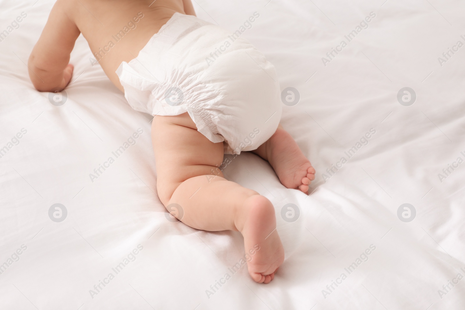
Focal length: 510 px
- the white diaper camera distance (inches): 25.2
